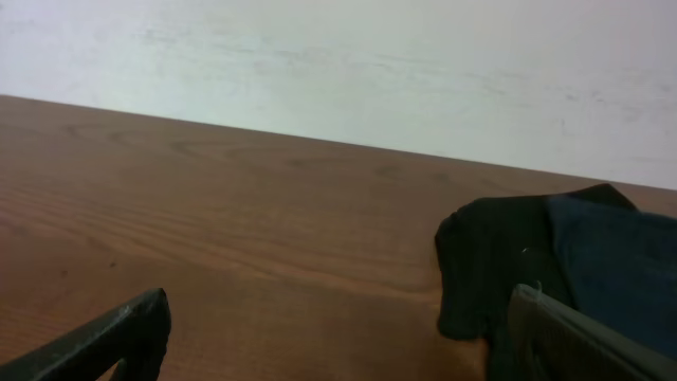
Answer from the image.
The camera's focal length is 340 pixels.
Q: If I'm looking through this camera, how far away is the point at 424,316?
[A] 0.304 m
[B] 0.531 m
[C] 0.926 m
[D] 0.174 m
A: [A]
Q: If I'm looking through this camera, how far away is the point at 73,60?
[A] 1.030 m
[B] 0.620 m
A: [B]
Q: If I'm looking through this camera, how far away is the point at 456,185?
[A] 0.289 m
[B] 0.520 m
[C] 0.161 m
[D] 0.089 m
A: [B]
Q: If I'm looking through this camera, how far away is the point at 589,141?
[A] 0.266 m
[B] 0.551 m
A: [B]
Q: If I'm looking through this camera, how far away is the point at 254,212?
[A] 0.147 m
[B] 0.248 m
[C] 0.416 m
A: [C]
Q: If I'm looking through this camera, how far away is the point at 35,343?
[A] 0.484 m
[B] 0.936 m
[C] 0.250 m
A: [C]
